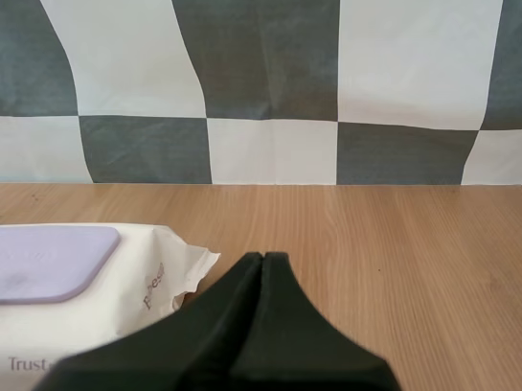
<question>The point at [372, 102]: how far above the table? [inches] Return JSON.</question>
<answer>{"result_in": 4.2}</answer>
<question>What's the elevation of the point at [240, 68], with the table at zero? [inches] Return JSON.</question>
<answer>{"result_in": 5.5}</answer>
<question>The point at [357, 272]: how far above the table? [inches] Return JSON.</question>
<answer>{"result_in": 0.0}</answer>
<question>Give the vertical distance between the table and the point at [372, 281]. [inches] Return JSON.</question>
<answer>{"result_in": 0.0}</answer>
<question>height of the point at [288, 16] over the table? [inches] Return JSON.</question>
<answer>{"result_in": 7.7}</answer>
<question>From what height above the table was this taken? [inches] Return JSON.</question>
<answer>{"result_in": 9.3}</answer>
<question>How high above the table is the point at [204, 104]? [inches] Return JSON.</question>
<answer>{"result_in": 3.8}</answer>
